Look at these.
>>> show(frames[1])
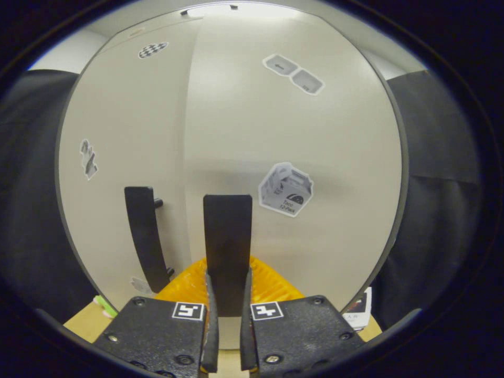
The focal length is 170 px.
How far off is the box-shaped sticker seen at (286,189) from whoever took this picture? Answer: I'd estimate 14.5 cm.
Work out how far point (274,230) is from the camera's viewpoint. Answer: Roughly 15.2 cm from the viewpoint.
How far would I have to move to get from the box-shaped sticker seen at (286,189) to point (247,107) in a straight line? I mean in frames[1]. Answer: Best guess: 8.8 cm.
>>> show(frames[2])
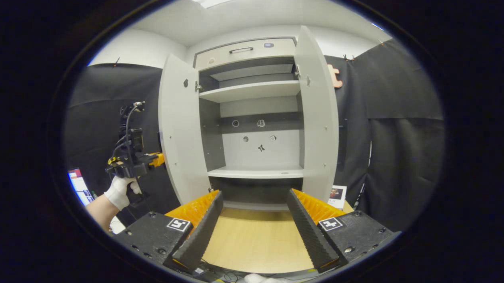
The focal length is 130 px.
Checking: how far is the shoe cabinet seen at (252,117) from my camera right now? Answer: Estimated at 82.1 cm.
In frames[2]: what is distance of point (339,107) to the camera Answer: About 90.0 cm from the camera.
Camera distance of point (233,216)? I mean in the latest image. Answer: It's about 68.4 cm away.
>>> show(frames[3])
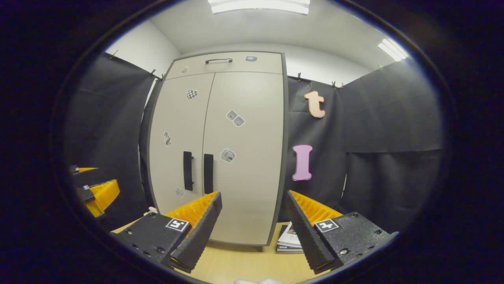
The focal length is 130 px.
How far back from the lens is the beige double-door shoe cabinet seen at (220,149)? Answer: Around 38.0 cm.
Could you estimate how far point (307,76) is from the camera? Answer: Around 102.5 cm.
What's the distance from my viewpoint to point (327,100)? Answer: It's about 97.1 cm away.
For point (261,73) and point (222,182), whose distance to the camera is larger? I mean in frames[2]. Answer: Point (222,182) is the farther one.
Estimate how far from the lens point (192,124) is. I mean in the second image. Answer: The depth is 51.7 cm.
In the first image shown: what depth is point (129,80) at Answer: About 12.4 cm from the camera.
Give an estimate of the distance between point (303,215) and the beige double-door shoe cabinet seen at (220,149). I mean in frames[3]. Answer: My estimate is 32.8 cm.
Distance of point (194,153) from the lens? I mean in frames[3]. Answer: I'd estimate 38.1 cm.
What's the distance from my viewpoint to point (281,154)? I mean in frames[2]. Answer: It's about 82.2 cm away.
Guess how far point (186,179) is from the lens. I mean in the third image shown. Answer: The depth is 35.9 cm.
